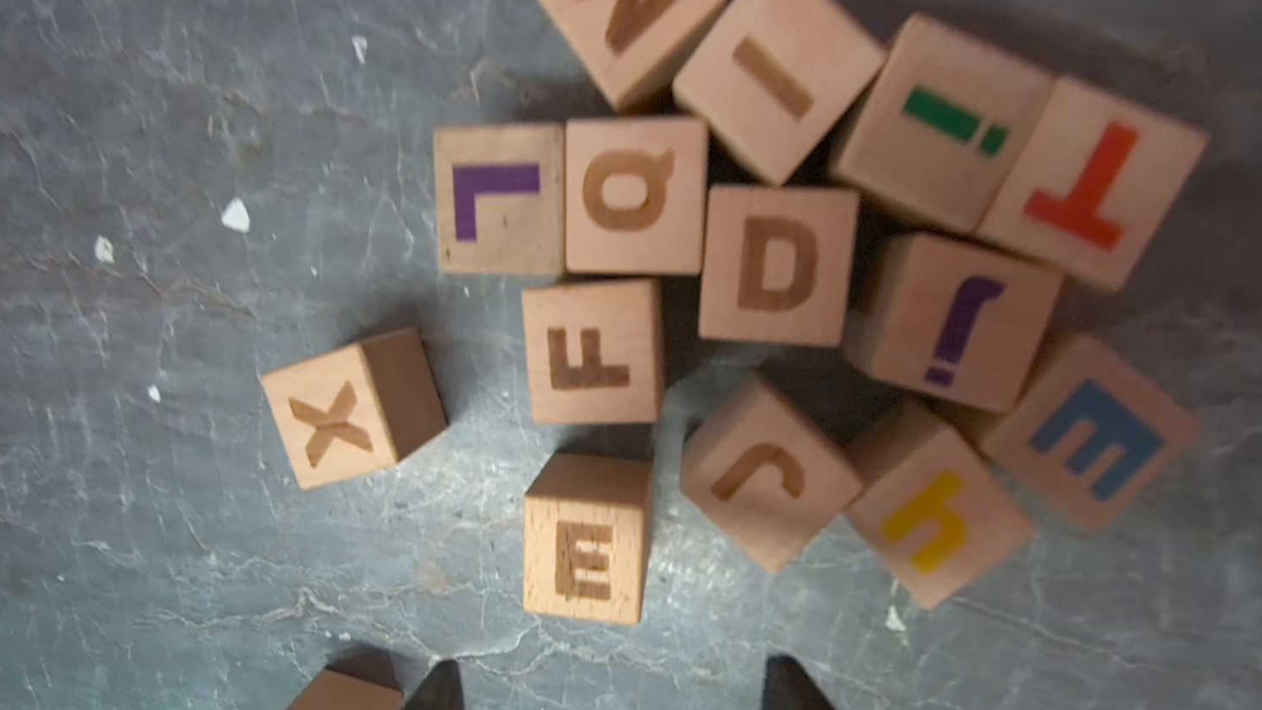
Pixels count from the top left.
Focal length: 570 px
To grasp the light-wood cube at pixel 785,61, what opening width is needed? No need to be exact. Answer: 3 centimetres
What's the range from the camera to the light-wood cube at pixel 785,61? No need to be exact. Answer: 12 centimetres
